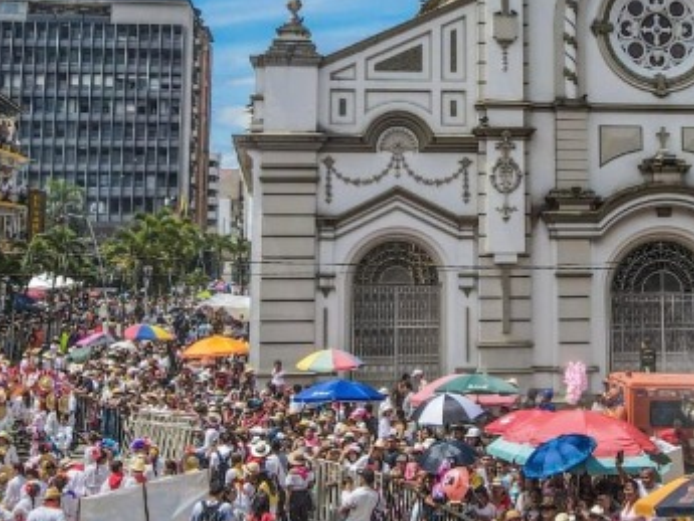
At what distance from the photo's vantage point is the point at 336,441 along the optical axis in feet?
62.4

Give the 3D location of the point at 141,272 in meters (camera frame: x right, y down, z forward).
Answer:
(-13.85, 0.74, 76.73)

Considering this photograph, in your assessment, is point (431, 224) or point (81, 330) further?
point (81, 330)

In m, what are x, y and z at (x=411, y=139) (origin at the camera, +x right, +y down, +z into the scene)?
(1.69, -3.15, 28.26)

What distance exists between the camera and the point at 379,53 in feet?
93.2

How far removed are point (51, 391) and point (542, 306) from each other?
1194 centimetres

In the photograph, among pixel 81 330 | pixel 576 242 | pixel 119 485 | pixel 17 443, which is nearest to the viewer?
pixel 119 485

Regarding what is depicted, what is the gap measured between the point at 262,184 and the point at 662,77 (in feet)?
36.1

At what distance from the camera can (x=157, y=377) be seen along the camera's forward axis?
2929 centimetres

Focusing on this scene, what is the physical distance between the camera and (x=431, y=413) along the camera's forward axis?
1841 cm

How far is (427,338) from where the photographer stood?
28.4 m

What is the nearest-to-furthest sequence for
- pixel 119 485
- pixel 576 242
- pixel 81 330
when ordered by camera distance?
pixel 119 485 → pixel 576 242 → pixel 81 330

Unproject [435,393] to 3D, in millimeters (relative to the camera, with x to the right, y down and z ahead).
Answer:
(1660, 2459, 20298)

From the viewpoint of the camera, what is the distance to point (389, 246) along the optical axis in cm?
2844

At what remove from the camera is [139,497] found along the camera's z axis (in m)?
17.0

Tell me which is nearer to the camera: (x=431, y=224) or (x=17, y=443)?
(x=17, y=443)

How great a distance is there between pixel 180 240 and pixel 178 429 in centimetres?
5525

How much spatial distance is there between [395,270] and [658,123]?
8.04 meters

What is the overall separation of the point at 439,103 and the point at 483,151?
1.75 metres

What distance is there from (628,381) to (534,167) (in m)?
7.79

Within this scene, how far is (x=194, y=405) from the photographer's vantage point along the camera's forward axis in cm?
2420

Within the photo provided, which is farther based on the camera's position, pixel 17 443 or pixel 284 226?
pixel 284 226

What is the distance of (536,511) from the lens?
1452 centimetres
